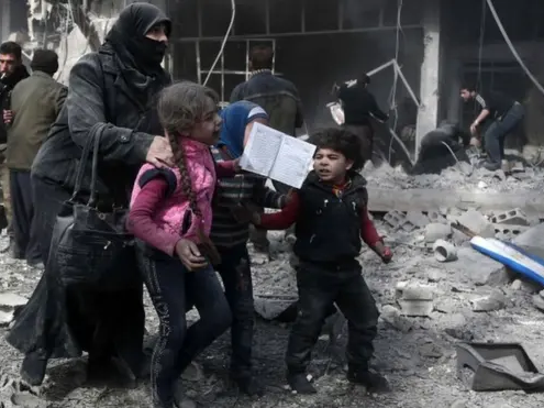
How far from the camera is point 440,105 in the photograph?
11.8 meters

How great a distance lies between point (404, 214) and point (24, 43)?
11.0 meters

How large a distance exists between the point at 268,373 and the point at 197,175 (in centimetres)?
139

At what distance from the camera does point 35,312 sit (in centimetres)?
325

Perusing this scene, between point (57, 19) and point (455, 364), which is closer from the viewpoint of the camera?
point (455, 364)

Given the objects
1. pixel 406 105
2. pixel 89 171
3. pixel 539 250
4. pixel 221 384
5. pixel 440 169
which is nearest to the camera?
pixel 89 171

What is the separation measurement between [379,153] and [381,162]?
58 cm

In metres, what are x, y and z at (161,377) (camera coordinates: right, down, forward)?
(-0.46, 0.72, 2.92)

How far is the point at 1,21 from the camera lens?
19.1 metres

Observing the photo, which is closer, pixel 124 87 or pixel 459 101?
pixel 124 87

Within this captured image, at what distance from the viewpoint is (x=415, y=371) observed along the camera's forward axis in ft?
12.6

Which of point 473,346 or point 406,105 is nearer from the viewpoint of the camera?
point 473,346

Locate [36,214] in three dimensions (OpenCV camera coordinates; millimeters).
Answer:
(-1149, 54, 3395)

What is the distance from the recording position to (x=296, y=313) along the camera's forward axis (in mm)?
4450

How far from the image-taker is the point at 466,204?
294 inches

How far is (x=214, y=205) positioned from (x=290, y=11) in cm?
1049

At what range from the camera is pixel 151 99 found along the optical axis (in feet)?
10.2

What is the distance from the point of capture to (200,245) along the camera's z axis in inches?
111

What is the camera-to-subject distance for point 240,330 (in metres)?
3.41

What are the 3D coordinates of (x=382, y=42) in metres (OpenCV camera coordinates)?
(1.96, -2.85, 12.56)

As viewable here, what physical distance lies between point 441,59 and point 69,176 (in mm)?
9351

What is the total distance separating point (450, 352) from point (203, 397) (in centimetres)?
150

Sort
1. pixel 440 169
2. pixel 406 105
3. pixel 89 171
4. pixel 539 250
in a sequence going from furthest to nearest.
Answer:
pixel 406 105 → pixel 440 169 → pixel 539 250 → pixel 89 171
